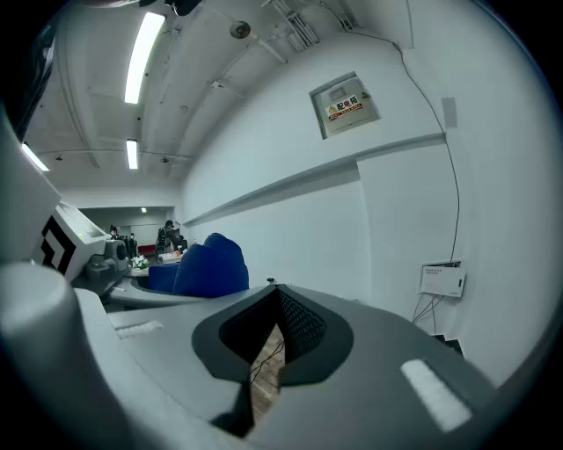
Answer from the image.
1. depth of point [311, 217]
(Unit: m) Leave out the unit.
1.24
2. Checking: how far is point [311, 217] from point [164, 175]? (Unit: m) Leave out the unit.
5.53
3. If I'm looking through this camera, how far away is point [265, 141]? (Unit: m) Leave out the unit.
1.36
